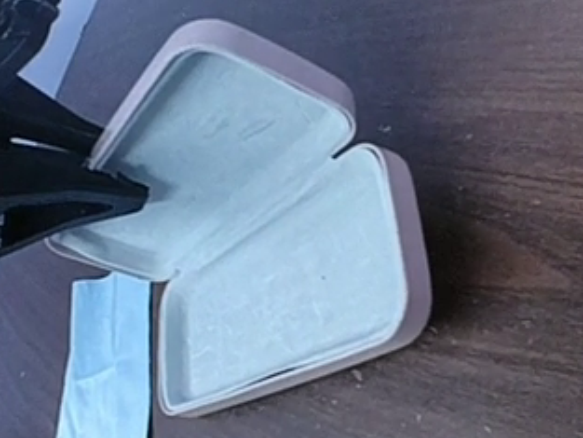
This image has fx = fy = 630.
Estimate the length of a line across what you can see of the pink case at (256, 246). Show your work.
Physical size ≈ 12.1 cm
Edge pixels: (140, 77), (340, 368)
Apparent size = sqrt((340 - 140)^2 + (368 - 77)^2) = 353 px
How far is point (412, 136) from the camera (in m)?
0.24
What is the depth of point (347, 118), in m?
0.22
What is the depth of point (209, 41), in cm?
19.0
